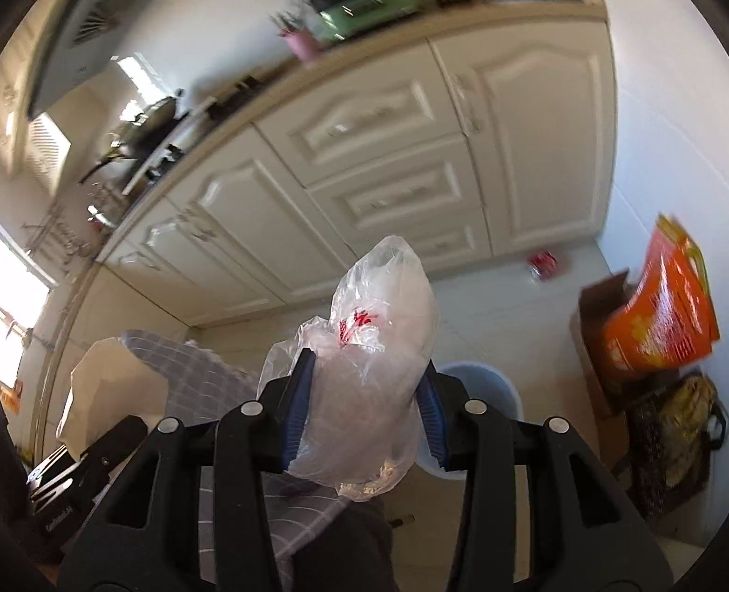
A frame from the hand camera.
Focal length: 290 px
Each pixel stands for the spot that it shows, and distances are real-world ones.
How long would a straight line from point (330,51) to point (244,162) be? Round it. 14 inches.
How long would a straight line from point (455,137) to point (515,190) be? Round it. 9 inches.
How long would a straight line from point (204,76) to point (607,287) be? Round it. 63 inches.
Report the depth value at point (515,190). Round it. 24 inches.
